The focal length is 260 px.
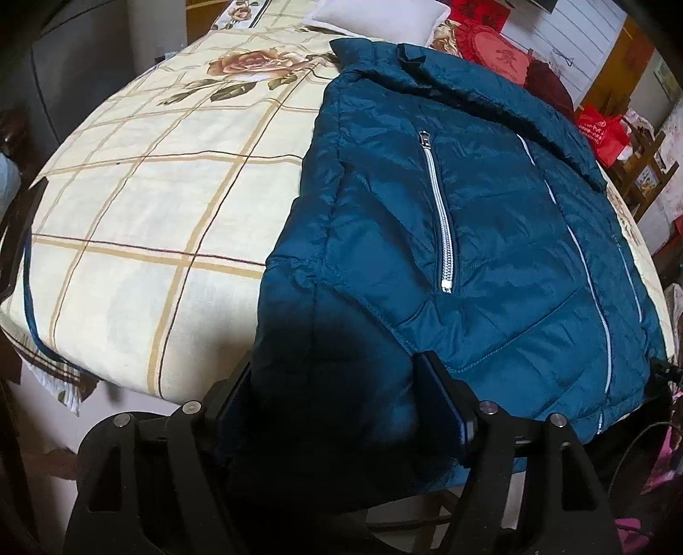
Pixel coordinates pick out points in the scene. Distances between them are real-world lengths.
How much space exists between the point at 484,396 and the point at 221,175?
214 mm

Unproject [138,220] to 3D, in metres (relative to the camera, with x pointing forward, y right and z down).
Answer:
(0.138, -0.142, -0.046)

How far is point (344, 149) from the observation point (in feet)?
0.526

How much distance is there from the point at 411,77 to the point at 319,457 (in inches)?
14.41

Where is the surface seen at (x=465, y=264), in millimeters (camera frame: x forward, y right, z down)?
(136, 69, -12)

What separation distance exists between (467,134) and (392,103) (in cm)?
8.5

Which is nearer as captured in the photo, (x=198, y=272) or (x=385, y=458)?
(x=385, y=458)

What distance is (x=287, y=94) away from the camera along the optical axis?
9.04 inches

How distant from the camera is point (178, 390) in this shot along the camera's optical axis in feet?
0.337

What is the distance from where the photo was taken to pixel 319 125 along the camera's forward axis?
180mm

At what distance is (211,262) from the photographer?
134 mm

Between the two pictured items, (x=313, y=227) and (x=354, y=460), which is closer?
(x=354, y=460)

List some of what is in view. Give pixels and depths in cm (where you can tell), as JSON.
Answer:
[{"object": "white pillow", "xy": [376, 18]}, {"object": "red bag", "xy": [602, 132]}, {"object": "cream checked sheet", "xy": [141, 205], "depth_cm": 14.4}, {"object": "teal quilted jacket", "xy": [490, 222], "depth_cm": 15.4}]

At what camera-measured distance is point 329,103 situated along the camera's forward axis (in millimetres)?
193

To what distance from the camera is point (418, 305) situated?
117 millimetres

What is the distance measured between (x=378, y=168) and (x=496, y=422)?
0.484 feet

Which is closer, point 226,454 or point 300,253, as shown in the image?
point 226,454

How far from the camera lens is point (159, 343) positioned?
110 millimetres
